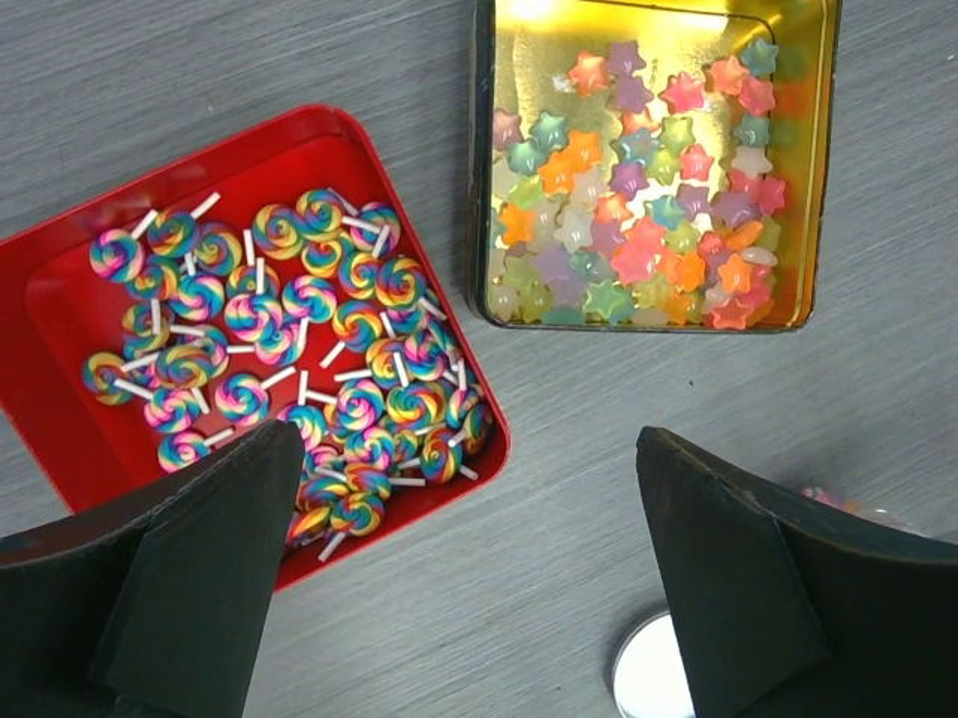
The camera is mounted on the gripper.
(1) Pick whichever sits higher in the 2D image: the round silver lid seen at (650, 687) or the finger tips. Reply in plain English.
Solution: In the 2D image, the finger tips appear higher than the round silver lid seen at (650, 687).
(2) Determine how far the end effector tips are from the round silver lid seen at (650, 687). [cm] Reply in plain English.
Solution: Right now, the round silver lid seen at (650, 687) is 30.0cm from the gripper tips.
